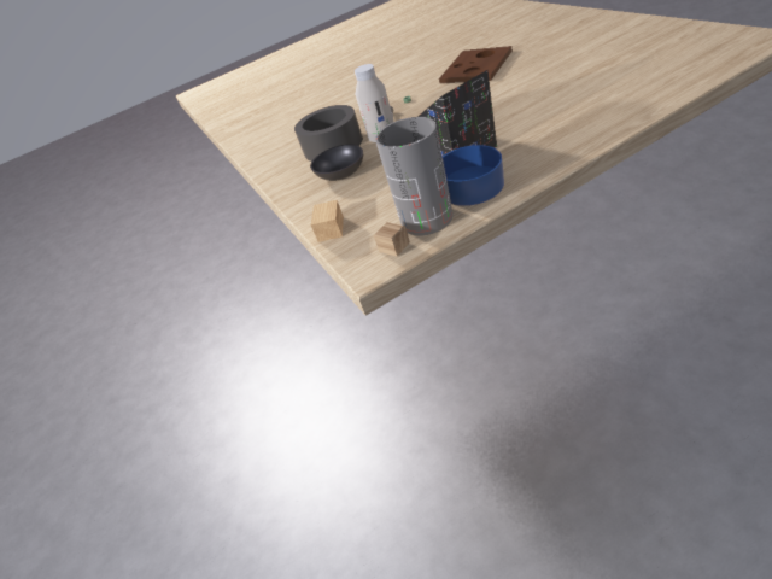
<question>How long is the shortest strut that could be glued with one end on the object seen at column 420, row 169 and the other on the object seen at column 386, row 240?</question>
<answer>1.4 cm</answer>
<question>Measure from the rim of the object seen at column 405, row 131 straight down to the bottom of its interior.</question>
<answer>11.1 cm</answer>
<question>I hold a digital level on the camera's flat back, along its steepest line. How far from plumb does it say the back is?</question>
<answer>40°</answer>
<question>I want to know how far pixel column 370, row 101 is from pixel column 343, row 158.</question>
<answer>9.6 cm</answer>
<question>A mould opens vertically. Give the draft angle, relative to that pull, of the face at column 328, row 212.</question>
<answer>89°</answer>
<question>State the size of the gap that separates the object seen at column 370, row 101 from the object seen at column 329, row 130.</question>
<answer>1.0 cm</answer>
